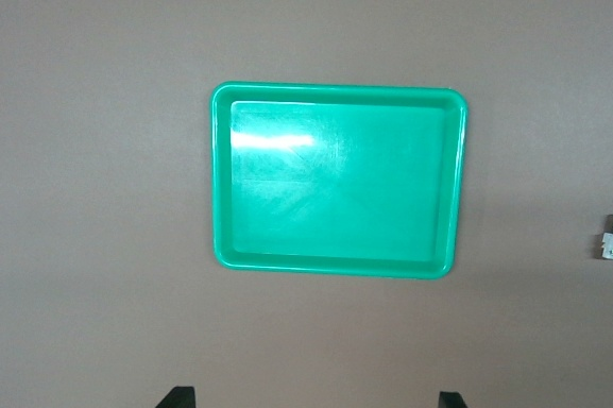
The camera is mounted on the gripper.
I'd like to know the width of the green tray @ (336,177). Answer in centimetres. Around 33.6 centimetres, I'd say.
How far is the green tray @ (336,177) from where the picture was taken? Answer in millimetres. It's 578 millimetres away.
